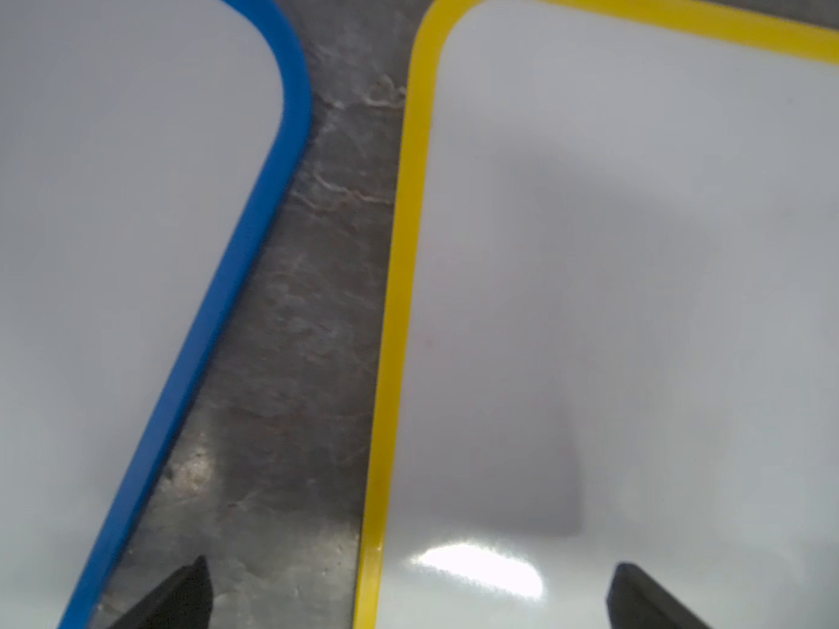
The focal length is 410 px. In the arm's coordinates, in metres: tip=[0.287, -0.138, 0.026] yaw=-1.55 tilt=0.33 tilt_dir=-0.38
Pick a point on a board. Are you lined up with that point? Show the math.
Board: pixel (661, 316)
Spot straight below the gripper: (391, 553)
Gap right in the picture ≈ 0.068 m
Gap up in the picture ≈ 0.058 m
Picture right, in the arm's axes = (cos(yaw), sin(yaw)) = (cos(-1.55), sin(-1.55)) = (0.021, -1.000)
Picture up, in the arm's axes = (-sin(yaw), cos(yaw)) = (1.000, 0.021)
Move = gap right · picture right + gap up · picture up = 0.068 · (0.021, -1.000) + 0.058 · (1.000, 0.021) = (0.059, -0.067) m
Target = tip + move = (0.287, -0.138) + (0.059, -0.067) = (0.346, -0.205) m
Length of the move = √(0.059² + (-0.067)²) = 0.089 m
Lined up (within 0.02 m)? 0.089 ≥ 0.02, so no
